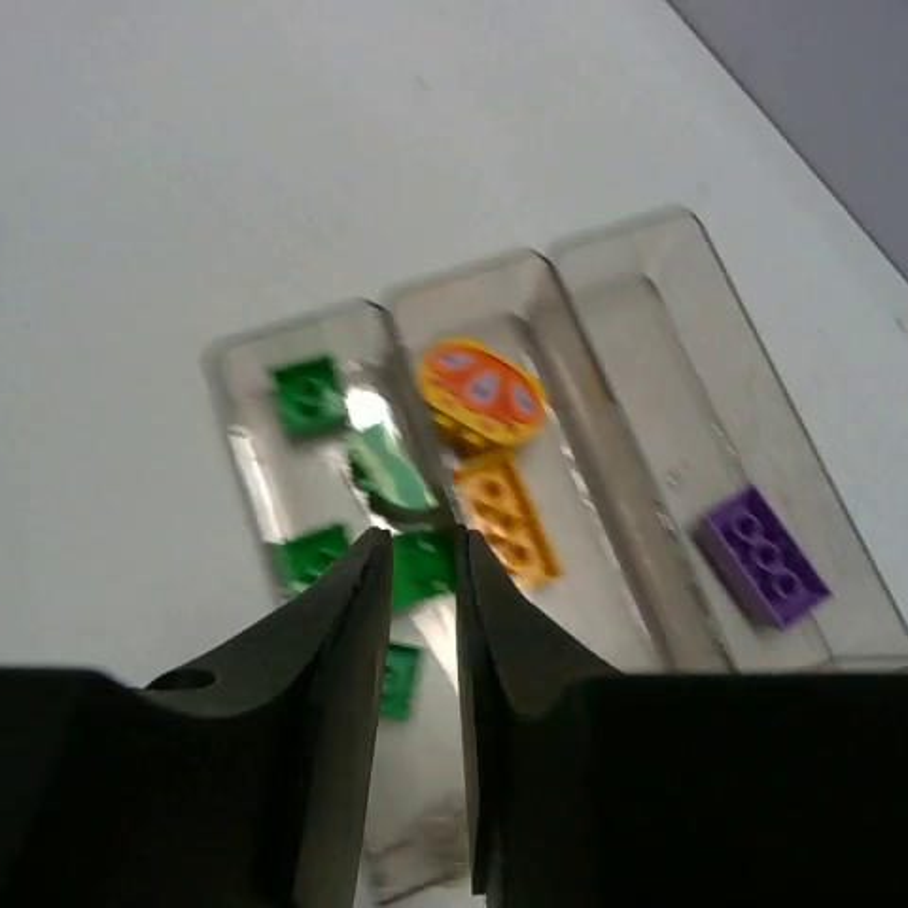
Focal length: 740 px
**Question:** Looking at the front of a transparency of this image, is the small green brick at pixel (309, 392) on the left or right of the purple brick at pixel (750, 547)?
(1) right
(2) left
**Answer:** (2)

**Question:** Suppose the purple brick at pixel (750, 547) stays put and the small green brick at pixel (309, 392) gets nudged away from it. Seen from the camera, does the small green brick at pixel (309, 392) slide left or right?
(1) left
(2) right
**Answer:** (1)

